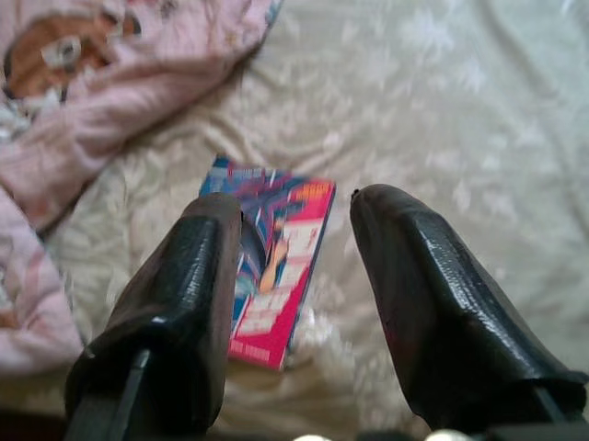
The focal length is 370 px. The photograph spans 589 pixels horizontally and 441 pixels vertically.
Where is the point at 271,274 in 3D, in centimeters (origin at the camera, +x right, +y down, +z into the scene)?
(-2.1, 5.5, 37.5)

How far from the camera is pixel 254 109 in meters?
0.49

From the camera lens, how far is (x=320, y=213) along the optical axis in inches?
15.95

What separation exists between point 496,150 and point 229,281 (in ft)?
1.51

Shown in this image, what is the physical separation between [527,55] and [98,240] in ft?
2.02

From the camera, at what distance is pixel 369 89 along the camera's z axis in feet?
1.65

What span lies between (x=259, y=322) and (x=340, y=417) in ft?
0.37

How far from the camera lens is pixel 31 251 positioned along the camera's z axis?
37.1 cm

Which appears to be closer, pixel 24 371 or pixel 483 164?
pixel 24 371

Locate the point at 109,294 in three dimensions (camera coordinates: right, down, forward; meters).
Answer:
(-0.189, 0.078, 0.385)

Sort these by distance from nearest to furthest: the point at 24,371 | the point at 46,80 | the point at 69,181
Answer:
1. the point at 24,371
2. the point at 69,181
3. the point at 46,80

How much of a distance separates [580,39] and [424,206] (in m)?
0.64

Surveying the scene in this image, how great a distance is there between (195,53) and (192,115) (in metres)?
0.08

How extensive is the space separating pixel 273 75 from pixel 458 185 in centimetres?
29.1

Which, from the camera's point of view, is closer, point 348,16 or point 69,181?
point 69,181

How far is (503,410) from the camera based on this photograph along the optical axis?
63 mm

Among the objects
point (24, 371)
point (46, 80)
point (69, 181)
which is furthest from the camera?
point (46, 80)

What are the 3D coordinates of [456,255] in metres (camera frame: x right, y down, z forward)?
(0.028, 0.006, 0.062)

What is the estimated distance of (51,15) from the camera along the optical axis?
574 mm

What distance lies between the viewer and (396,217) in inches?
2.86

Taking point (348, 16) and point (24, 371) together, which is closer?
point (24, 371)

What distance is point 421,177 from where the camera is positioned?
1.411 ft

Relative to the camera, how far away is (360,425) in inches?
13.18
